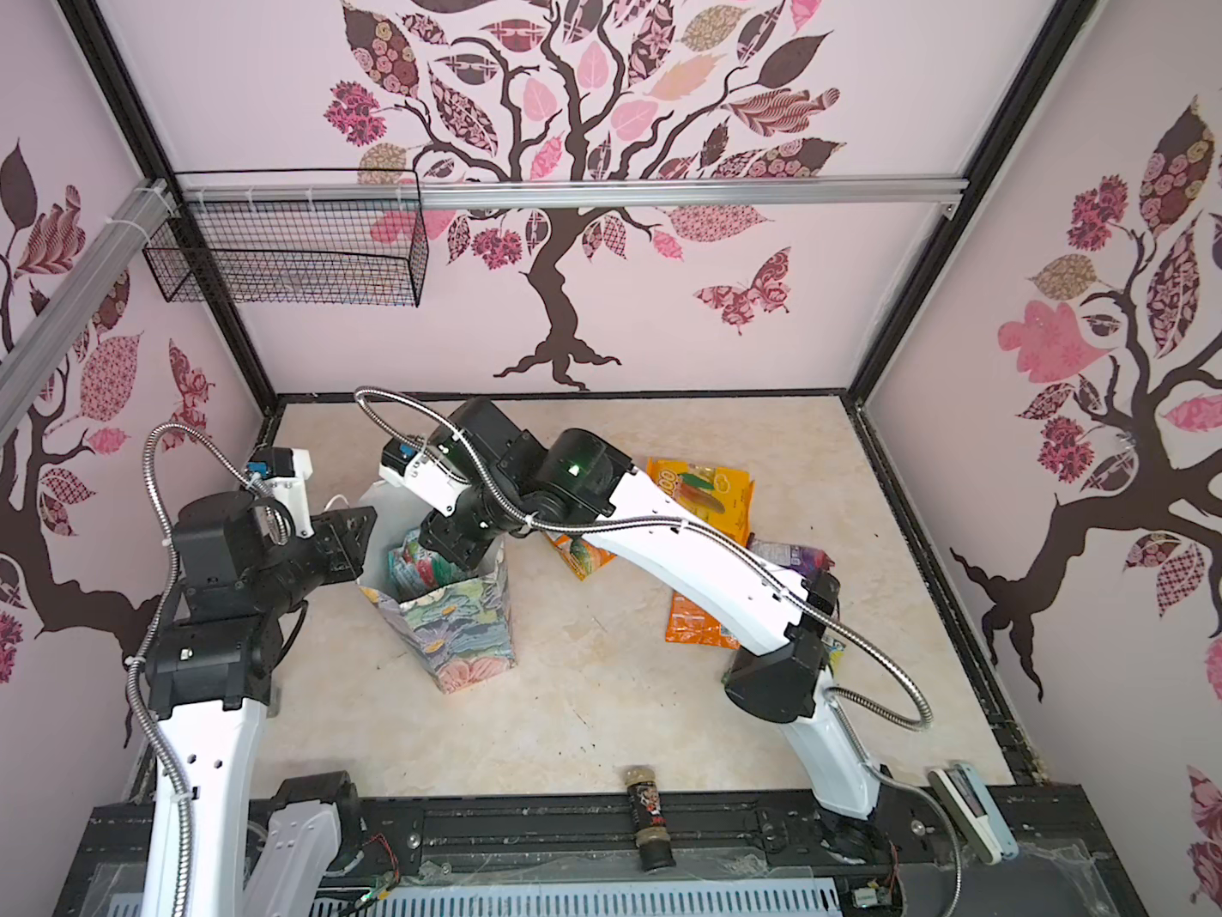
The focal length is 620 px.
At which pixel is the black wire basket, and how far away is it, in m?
(247, 233), 0.956 m
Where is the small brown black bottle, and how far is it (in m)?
(641, 781), 0.766 m
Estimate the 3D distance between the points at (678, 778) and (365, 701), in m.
0.433
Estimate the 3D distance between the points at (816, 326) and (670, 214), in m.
0.395
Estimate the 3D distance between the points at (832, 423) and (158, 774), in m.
1.178
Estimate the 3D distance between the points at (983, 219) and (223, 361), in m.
1.270
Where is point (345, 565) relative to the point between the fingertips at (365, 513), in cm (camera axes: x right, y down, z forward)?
0.9, 4.1, -10.2
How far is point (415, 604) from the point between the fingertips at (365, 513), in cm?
12.0
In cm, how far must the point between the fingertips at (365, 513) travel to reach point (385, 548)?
13.9
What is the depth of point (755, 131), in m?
0.901
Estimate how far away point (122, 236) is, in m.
0.792
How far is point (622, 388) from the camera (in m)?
1.270
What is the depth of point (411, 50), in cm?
80.2
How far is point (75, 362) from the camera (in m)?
0.752
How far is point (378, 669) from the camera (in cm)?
88.8
